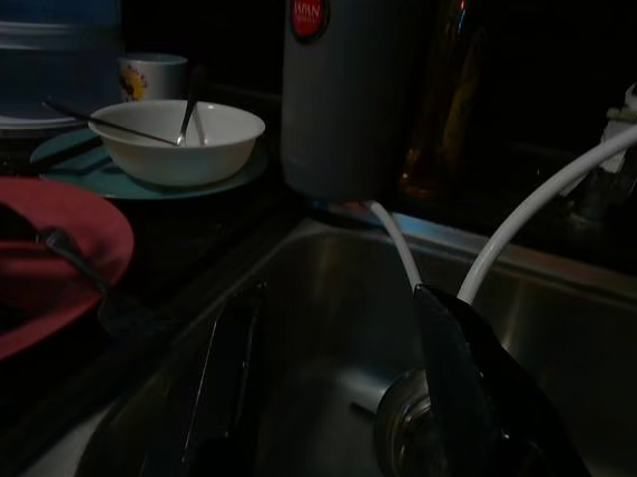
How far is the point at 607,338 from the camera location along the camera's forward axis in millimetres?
405

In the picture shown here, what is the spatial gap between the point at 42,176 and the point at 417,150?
13.29 inches

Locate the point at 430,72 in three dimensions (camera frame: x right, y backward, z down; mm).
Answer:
(100, -404, -149)

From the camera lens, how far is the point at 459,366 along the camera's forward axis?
0.083m

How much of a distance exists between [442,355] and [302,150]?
348 millimetres

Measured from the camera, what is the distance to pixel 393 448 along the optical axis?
1.354 feet

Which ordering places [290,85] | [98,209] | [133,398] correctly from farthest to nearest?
1. [290,85]
2. [98,209]
3. [133,398]

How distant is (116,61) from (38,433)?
47.5 centimetres

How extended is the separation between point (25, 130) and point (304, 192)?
32.4 cm

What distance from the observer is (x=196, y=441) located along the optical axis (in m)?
0.063

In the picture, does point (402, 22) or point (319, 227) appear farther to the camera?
point (319, 227)

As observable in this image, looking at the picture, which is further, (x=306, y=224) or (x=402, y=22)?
(x=306, y=224)

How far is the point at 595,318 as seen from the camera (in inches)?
15.86

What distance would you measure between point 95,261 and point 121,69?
0.363m

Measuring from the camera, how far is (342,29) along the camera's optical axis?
1.171ft

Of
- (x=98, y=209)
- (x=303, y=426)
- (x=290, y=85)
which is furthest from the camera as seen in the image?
(x=303, y=426)

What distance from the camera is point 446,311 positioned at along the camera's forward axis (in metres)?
0.093

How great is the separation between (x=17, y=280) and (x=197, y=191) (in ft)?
0.530

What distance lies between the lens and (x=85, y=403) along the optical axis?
0.745 ft

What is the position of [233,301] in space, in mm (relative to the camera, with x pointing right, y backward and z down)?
(-17, -90, 13)

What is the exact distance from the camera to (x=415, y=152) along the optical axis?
0.446 metres

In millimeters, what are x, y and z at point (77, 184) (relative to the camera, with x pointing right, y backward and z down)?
(-213, -390, -48)

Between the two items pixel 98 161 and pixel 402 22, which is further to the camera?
pixel 98 161
